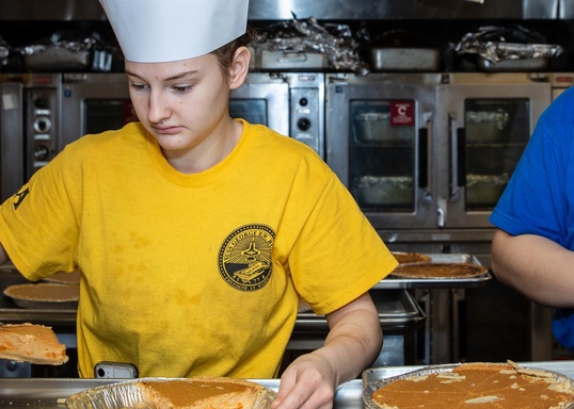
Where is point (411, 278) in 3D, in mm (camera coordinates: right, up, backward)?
(477, -285, -3500)

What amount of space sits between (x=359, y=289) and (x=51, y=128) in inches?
146

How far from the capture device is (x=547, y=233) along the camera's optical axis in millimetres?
1922

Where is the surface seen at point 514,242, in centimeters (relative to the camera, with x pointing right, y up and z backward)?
(48, -8, -191)

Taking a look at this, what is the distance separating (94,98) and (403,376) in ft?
12.5

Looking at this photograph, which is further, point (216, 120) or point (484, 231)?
point (484, 231)

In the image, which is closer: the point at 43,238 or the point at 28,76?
the point at 43,238

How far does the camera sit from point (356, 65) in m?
5.09

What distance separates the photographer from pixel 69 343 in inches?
120

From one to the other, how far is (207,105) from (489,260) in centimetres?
344

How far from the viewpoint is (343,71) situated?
5.10 metres

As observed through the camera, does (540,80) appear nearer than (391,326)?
No

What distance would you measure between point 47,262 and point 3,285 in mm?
1723

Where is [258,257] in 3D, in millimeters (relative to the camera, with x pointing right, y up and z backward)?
(-56, -106, -1857)

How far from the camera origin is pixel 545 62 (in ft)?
16.6

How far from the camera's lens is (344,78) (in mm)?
5070

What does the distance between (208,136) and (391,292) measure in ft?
6.03

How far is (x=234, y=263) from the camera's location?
1.85 m

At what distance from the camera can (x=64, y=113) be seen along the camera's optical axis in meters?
5.22

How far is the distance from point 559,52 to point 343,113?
1.27 meters

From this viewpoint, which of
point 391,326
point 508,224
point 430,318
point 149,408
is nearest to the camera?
point 149,408

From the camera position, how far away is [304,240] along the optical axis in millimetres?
1861

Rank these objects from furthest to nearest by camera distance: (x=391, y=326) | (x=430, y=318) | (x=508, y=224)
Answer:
(x=430, y=318) > (x=391, y=326) > (x=508, y=224)
